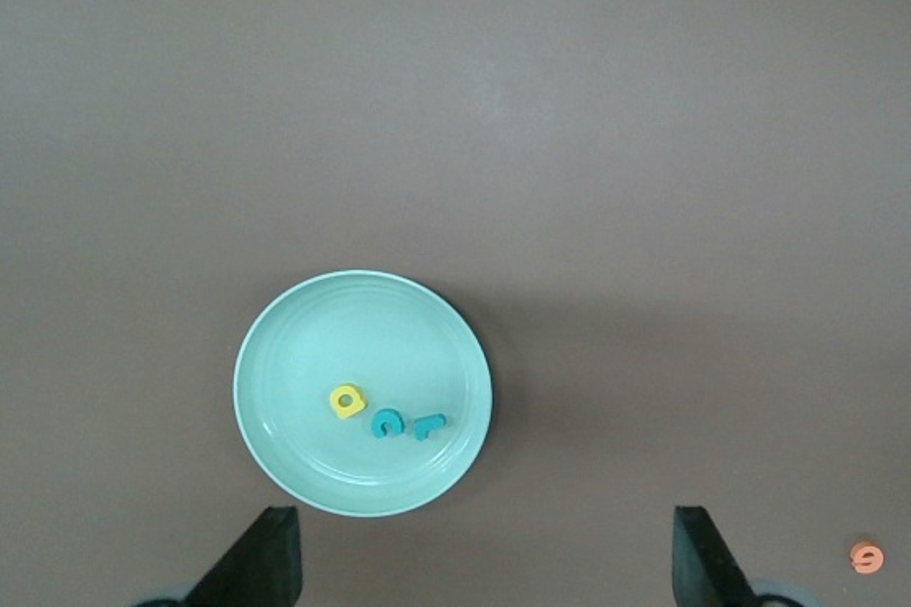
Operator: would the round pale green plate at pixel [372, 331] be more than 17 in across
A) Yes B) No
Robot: B) No
